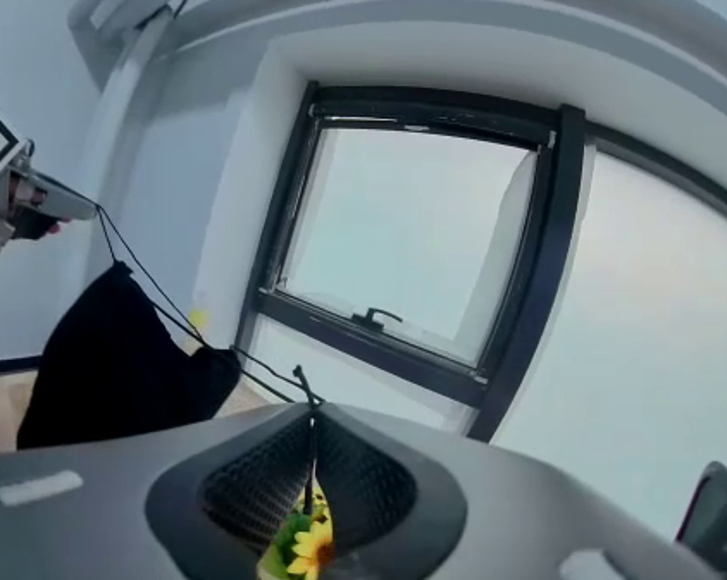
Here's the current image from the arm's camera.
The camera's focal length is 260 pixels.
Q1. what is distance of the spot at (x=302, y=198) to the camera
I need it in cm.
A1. 95.7 cm.

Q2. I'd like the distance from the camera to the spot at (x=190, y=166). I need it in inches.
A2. 27.7 in.

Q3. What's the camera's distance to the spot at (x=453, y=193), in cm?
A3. 82.0 cm.

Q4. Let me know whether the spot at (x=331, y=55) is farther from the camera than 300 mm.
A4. Yes.

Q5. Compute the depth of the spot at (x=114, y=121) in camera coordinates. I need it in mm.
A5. 634 mm.

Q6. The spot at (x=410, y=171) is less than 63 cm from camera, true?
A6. No.

